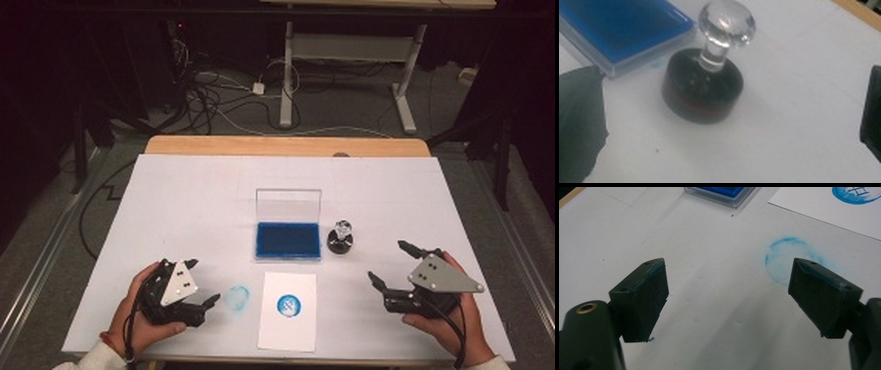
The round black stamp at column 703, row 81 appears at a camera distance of nine inches.
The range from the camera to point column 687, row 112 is nine inches.
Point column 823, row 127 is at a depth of eleven inches.
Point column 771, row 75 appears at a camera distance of twelve inches.
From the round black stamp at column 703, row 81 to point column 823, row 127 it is four inches.
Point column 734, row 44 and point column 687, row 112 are two inches apart.
